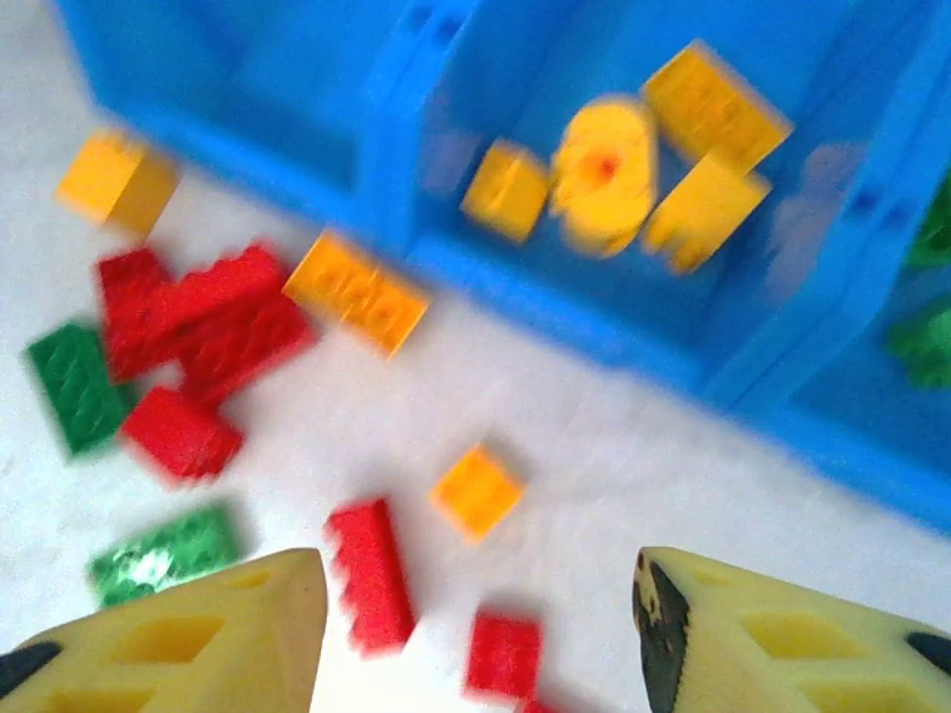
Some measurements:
If the image were rotated by 180 degrees, would the green lego located at (91, 407) lie to the left or right of the red lego located at (367, 556)? -> Right
To touch the green lego located at (91, 407) and then the red lego located at (367, 556), should the gripper travel to the right or left? -> Right
Which of the red lego located at (367, 556) or the green lego located at (91, 407) sits with a smaller gap to the image's lower border? -> The red lego
